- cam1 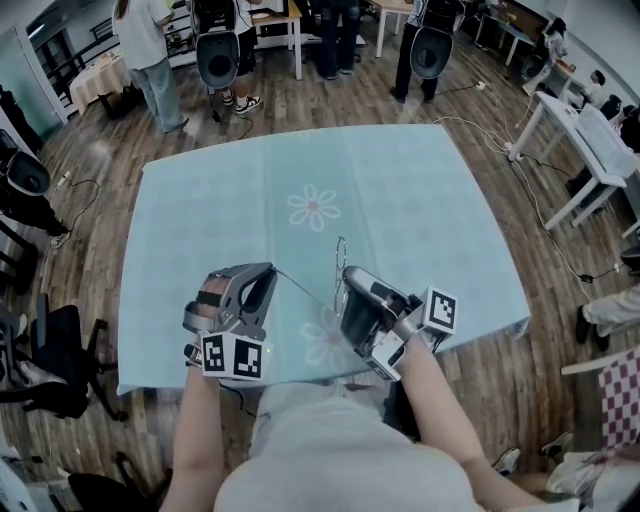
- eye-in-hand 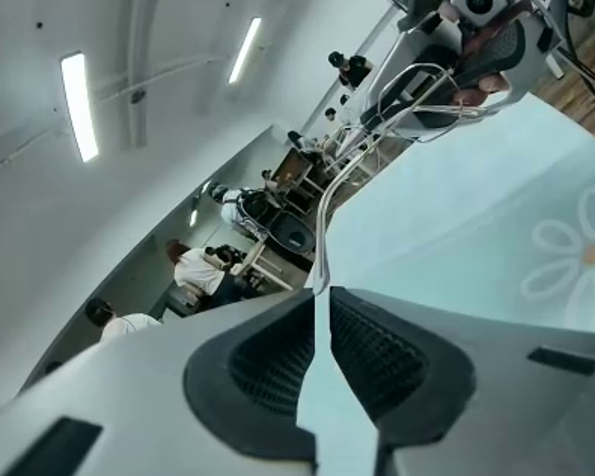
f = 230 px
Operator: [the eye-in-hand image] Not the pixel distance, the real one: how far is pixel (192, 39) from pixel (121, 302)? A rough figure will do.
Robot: roughly 602 centimeters
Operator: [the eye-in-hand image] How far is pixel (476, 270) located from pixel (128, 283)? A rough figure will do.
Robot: roughly 703 centimeters
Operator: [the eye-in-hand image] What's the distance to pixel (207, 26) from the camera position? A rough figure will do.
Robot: roughly 253 centimeters
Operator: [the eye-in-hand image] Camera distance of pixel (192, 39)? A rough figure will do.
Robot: roughly 256 centimeters
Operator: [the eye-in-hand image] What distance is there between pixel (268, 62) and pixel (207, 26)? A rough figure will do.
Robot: roughly 187 centimeters
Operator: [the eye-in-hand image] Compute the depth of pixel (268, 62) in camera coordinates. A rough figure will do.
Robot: roughly 409 centimeters
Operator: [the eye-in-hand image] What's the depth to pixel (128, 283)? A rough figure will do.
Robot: roughly 543 centimeters
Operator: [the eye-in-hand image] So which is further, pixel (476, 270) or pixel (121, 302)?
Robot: pixel (121, 302)
